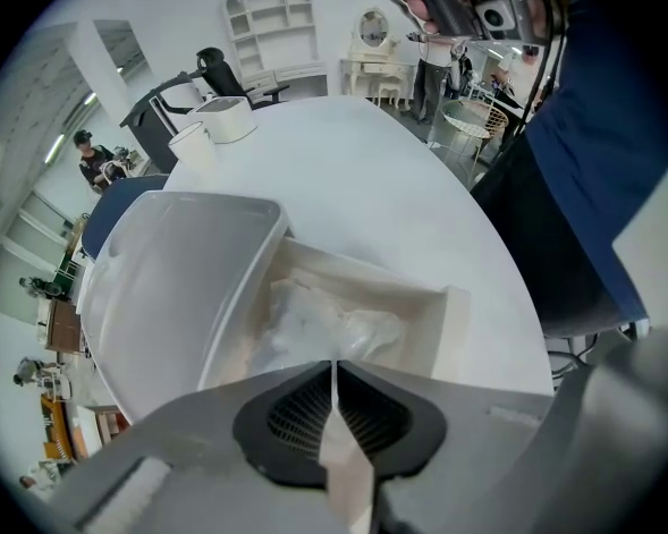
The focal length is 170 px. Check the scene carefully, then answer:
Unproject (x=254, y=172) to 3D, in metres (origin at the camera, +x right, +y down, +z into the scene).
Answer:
(-0.137, -0.166, 0.263)

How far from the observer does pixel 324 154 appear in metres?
0.276

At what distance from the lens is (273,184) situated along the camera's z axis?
0.809ft

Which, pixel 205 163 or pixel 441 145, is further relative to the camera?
pixel 441 145

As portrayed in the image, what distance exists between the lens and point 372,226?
8.21 inches

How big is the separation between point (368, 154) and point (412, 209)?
0.457ft

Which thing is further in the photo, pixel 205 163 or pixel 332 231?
pixel 205 163

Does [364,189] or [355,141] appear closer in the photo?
[364,189]

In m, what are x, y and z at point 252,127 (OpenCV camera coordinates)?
(-0.202, -0.355, 0.340)

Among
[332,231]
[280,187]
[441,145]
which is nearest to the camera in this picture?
[332,231]

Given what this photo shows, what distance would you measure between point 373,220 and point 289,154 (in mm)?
209

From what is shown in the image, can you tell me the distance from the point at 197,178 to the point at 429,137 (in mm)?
2208

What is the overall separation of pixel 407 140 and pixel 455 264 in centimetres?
28.9

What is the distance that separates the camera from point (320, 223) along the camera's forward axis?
0.211 metres

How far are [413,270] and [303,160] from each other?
25.2 centimetres

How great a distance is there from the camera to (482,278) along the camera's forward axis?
18.1cm

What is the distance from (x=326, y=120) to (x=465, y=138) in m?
1.966

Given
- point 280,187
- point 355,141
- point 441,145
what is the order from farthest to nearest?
1. point 441,145
2. point 355,141
3. point 280,187

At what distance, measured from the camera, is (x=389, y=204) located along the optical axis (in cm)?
22.3

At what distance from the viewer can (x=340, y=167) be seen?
0.258m

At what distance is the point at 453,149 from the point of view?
1.433 meters

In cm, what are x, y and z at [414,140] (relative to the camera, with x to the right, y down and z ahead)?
(17.2, -27.3, 30.3)

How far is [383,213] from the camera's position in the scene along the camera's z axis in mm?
216
